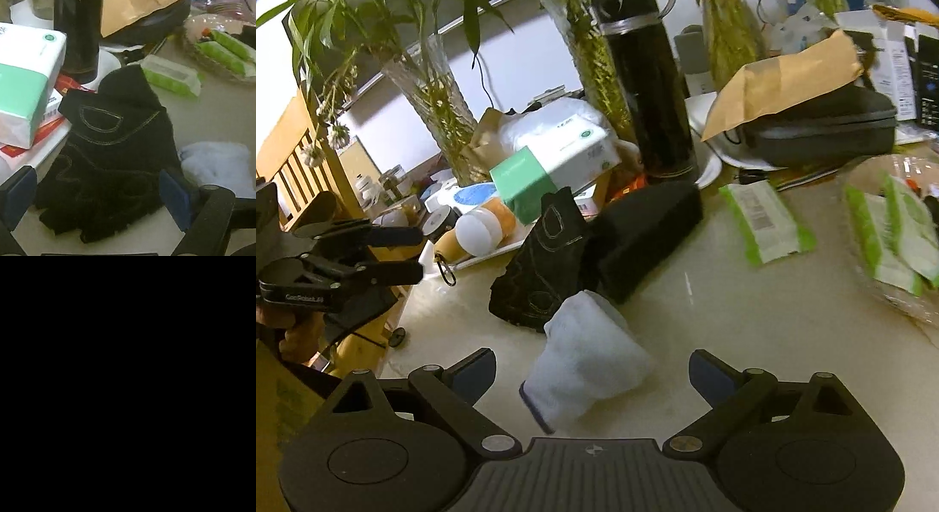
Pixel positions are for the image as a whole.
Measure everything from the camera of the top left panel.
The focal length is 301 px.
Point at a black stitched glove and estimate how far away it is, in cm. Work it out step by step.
Location: (112, 156)
Edge pixels: (70, 91), (130, 225)
Apparent span = sqrt((130 - 70)**2 + (225 - 91)**2) = 147 px
True span ~ 13.8 cm
Distance from the camera = focal length * true span / apparent span = 301 * 13.8 / 147 = 28.3 cm
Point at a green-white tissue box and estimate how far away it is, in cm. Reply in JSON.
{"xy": [7, 85], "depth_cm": 26.2}
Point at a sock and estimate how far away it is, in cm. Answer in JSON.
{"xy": [220, 167], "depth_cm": 24.7}
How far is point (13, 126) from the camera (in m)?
0.252
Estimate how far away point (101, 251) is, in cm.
23.1
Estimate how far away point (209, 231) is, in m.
0.074
